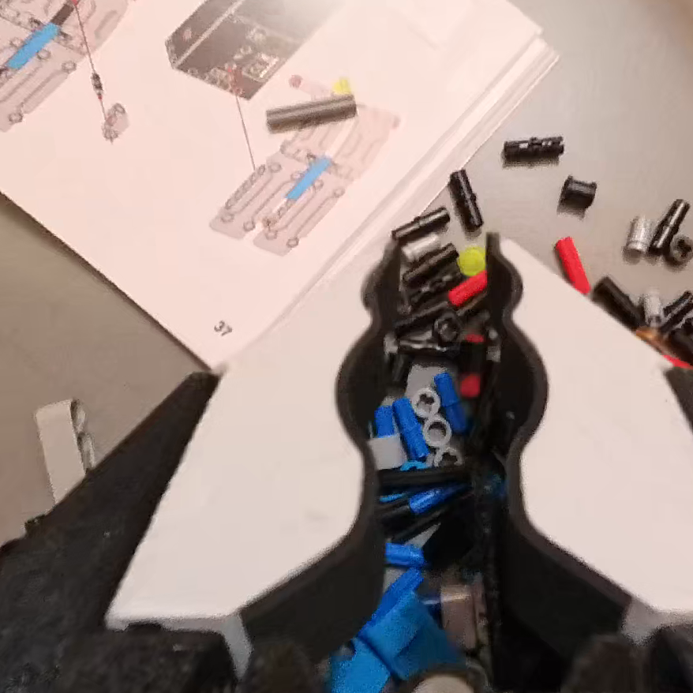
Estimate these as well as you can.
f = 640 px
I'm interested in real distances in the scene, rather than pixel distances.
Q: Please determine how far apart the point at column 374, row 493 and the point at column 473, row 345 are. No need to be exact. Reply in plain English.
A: In the real scene, the point at column 374, row 493 and the point at column 473, row 345 are separated by 9 centimeters, point to point.
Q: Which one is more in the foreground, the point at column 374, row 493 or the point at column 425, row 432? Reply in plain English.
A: Between the point at column 374, row 493 and the point at column 425, row 432, the one that comes first in depth is the point at column 374, row 493.
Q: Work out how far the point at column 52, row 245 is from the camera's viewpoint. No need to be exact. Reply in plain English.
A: The point at column 52, row 245 sits 18 centimeters from the camera.
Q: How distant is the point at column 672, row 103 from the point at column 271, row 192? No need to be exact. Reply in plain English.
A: Straight-line distance, the point at column 271, row 192 to the point at column 672, row 103: 11 centimeters.
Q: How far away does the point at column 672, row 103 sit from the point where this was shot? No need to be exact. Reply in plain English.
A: Along the camera's viewing axis, the point at column 672, row 103 is 16 centimeters out.
